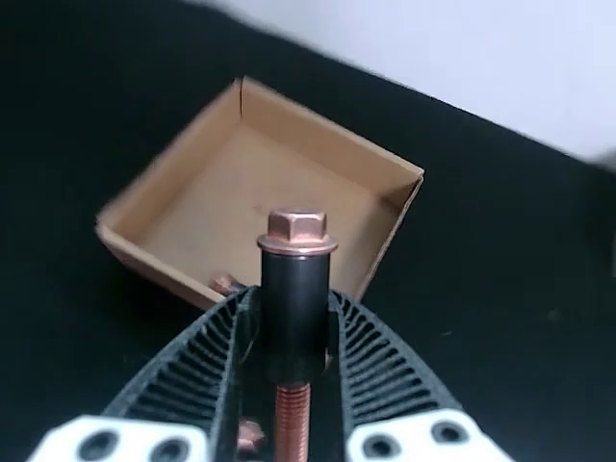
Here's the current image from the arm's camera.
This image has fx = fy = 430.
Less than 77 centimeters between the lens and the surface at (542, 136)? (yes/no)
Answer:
Yes
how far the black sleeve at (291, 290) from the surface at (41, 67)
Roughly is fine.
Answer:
About 43 centimeters
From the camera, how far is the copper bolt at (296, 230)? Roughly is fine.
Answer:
About 12 centimeters
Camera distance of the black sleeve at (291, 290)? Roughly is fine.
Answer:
About 12 centimeters
